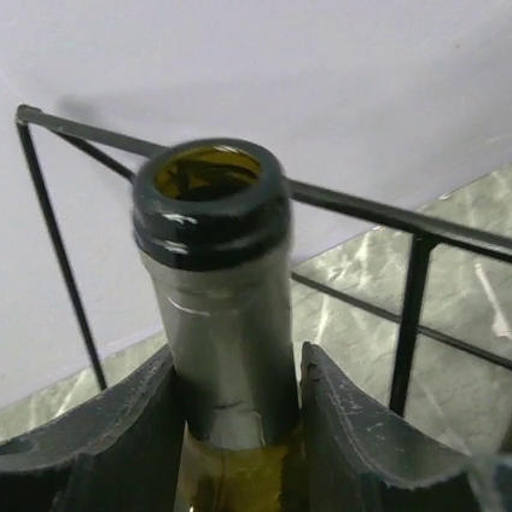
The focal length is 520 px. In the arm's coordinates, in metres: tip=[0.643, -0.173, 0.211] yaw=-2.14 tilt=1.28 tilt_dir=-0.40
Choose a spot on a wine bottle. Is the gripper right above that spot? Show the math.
Wine bottle: pixel (210, 186)
Spot straight below the gripper: (409, 421)
Error right in the image ≈ 0.022 m, after correcting for the viewing angle (in raw pixels, the point is left of the landing spot)
Error up in the image ≈ 0.021 m
Image right, in the arm's axes = (cos(yaw), sin(yaw)) = (cos(-2.14), sin(-2.14)) = (-0.539, -0.842)
Image up, in the arm's axes = (-sin(yaw), cos(yaw)) = (0.842, -0.539)
Move = error right × image right + error up × image up = 0.022 × (-0.539, -0.842) + 0.021 × (0.842, -0.539) = (0.006, -0.030) m
Goal = tip + move = (0.643, -0.173) + (0.006, -0.030) = (0.649, -0.203) m
Distance to move = √(0.006² + (-0.030)²) = 0.031 m
Lined up (within 0.02 m)? 0.031 ≥ 0.02, so no
